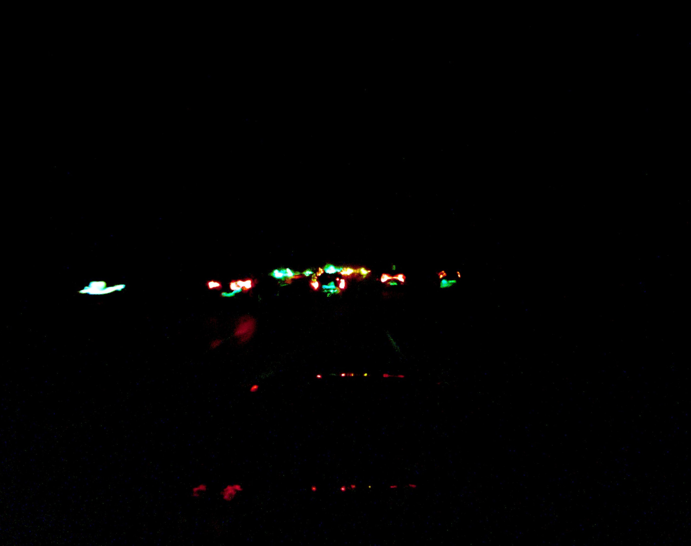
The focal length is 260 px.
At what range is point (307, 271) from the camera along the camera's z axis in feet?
37.4

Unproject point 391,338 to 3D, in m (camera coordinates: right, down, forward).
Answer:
(0.88, 1.42, 5.52)

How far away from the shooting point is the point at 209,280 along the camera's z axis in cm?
864

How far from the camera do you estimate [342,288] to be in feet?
38.1

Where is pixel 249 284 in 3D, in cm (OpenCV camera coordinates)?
(-351, 46, 897)

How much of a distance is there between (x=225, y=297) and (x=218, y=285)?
19.4 inches

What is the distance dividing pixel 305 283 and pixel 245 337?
5.77 metres

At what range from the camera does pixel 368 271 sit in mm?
68061

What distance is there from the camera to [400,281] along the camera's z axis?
1754cm

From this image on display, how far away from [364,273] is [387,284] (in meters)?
50.5

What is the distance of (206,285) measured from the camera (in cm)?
861

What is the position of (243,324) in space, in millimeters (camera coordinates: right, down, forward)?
(-2978, 1449, 7217)

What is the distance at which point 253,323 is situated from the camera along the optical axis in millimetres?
7295

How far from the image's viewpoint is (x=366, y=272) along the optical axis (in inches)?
2675

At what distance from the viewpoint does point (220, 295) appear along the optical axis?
340 inches
